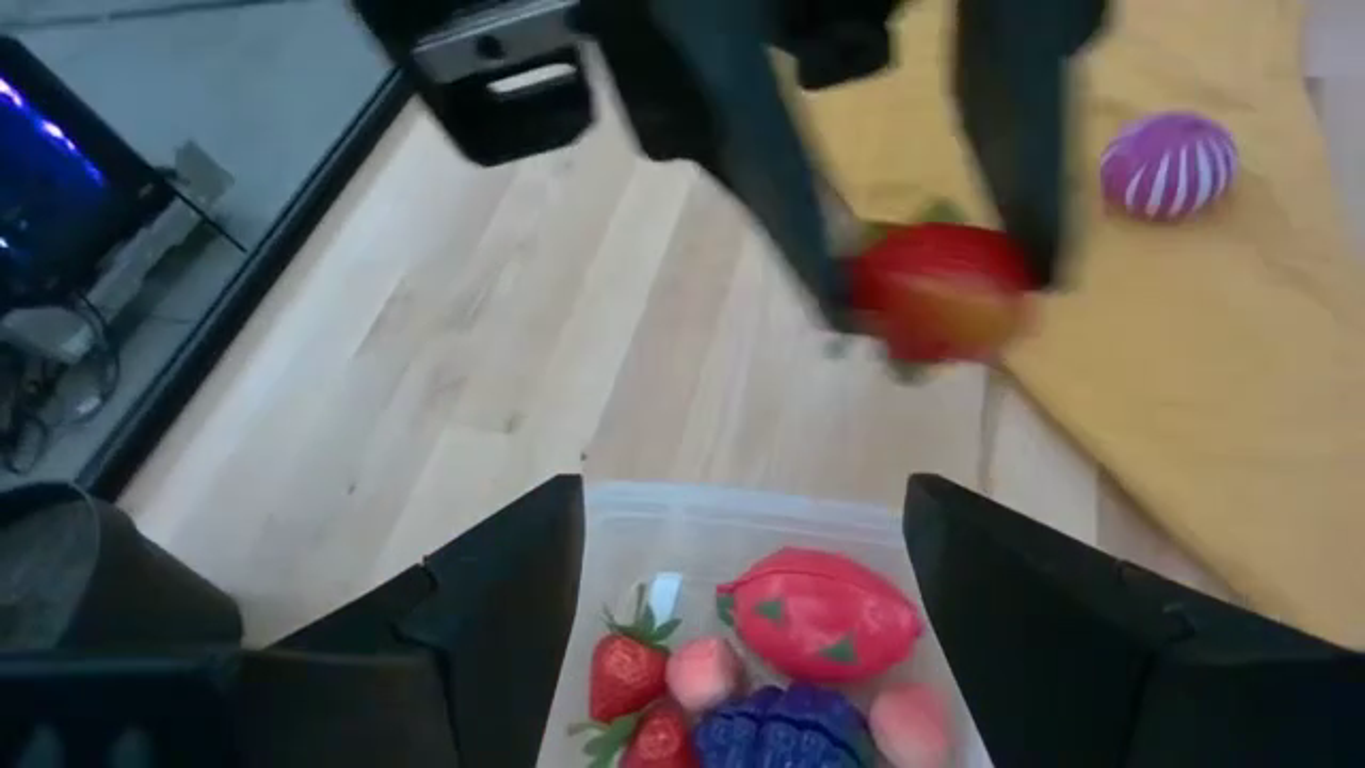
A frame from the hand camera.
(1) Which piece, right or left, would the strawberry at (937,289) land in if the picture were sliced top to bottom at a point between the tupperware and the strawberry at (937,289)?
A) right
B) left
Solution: A
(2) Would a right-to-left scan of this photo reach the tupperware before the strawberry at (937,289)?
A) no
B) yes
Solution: A
